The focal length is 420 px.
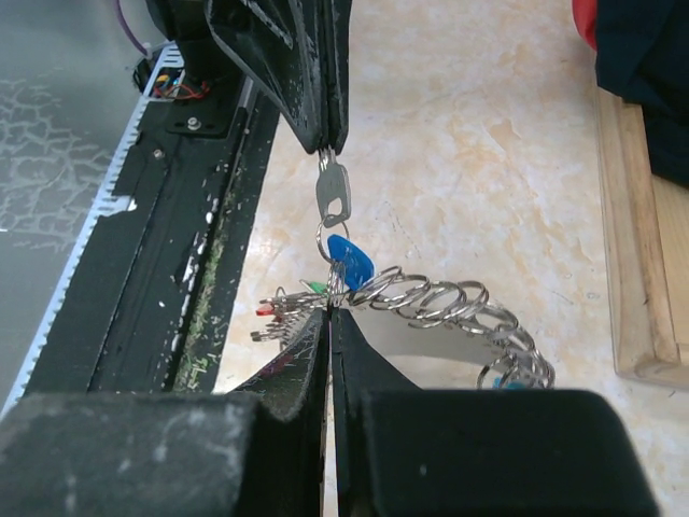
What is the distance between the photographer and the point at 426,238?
0.392m

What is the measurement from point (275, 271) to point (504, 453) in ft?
1.171

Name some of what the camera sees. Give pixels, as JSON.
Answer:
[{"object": "keyring", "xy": [431, 296]}]

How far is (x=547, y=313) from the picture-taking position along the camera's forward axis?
35.5 cm

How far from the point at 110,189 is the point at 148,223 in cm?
6.4

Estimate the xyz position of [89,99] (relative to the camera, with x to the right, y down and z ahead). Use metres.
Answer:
(-0.299, -0.191, 0.490)

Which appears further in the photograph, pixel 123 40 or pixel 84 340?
pixel 123 40

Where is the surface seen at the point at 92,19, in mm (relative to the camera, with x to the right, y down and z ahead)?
(-335, -322, 555)

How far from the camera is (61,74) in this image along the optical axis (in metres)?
0.510

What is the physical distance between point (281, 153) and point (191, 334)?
0.204 meters

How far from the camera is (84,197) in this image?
1.401 ft

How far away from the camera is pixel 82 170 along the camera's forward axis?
0.442m

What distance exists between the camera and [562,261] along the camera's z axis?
37.4cm

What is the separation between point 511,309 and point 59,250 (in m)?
0.421

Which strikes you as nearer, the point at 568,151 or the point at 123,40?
the point at 568,151

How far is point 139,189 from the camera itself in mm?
428

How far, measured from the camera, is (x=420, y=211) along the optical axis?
40.5 cm

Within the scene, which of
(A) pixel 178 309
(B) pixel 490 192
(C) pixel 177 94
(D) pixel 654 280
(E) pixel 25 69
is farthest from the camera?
(E) pixel 25 69
